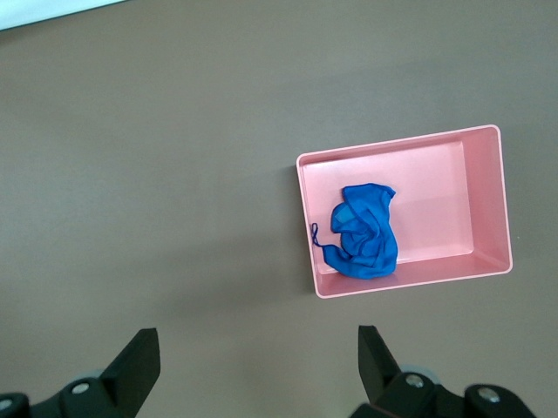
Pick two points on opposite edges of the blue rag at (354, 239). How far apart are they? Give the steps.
True size: about 16.7 cm
Edges: (352, 185), (356, 277)
Size in the image = sqrt((356 - 352)^2 + (277 - 185)^2) = 92 px
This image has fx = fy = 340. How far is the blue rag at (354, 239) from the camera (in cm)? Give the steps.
Distance = focal length * true size / size in the image = 340 * 16.7 / 92 = 61.7 cm
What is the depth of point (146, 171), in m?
0.659
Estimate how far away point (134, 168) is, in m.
0.660
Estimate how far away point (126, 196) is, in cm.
66.6
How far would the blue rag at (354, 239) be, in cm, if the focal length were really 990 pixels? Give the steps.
Distance = focal length * true size / size in the image = 990 * 16.7 / 92 = 179.7 cm
